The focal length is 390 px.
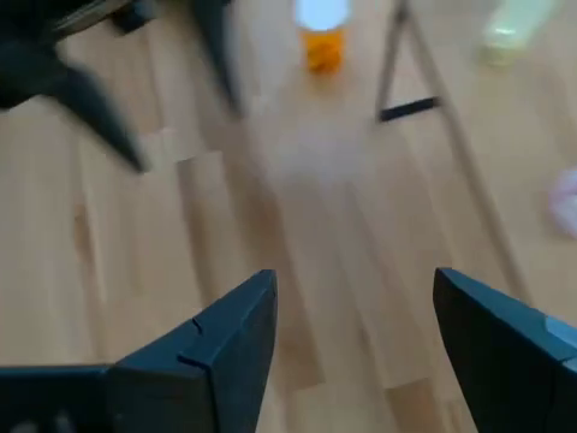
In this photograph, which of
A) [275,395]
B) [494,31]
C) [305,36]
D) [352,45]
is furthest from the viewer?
[352,45]

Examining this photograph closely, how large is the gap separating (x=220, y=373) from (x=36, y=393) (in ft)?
0.10

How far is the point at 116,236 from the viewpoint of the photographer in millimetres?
375

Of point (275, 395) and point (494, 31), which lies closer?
point (494, 31)

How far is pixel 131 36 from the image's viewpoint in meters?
0.43

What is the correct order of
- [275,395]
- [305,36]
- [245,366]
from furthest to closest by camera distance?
[305,36]
[275,395]
[245,366]

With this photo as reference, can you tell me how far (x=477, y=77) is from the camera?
0.21 meters

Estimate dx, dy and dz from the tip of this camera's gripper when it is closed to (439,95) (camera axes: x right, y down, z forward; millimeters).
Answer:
(68, -90, 113)

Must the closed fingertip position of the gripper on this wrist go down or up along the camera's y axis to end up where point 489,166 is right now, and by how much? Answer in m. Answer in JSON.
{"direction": "up", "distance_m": 0.046}

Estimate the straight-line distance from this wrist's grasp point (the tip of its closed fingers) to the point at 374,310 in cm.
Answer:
23.6

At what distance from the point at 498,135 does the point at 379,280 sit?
6.63 inches

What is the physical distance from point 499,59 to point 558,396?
0.22 metres

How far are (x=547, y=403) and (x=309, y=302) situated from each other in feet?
0.93

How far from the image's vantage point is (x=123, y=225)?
1.235 feet

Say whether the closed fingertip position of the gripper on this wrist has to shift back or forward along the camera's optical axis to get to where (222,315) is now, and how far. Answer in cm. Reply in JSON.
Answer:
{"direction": "back", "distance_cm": 3.1}

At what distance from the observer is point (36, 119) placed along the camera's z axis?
1.367ft

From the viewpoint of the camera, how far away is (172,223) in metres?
0.37

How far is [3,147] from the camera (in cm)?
41.3

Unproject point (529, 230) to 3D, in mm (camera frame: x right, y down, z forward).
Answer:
(125, 7, 190)

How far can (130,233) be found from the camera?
1.225ft

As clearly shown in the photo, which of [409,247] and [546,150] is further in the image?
[409,247]

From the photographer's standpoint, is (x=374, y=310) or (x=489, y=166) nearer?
(x=489, y=166)

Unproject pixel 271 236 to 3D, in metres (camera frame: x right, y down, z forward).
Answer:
(-0.015, 0.018, 0.357)

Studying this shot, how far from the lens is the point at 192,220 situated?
0.37m

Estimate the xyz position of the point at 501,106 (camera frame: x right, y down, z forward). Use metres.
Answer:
(0.120, -0.062, 0.209)

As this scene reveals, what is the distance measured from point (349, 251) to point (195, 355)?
29.0 centimetres

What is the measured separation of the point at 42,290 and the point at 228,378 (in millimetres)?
371
